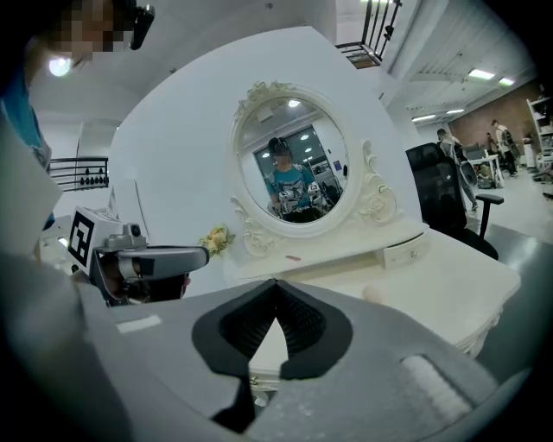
### Pick the nearer of the surface at <333, 123> and the surface at <240, 260>.
surface at <333, 123>

### Going by depth from the camera, is the surface at <378, 141> the nearer one relative to the surface at <320, 124>? (yes/no)
Yes

### Along the viewing direction, how far away is the surface at <276, 161> in mm?
535

### If I'm looking through this camera, how far away is the surface at <278, 111> in mm?
480

### What is the distance between the surface at <278, 111> and the surface at <333, 123>, measured point to point in mm?
242

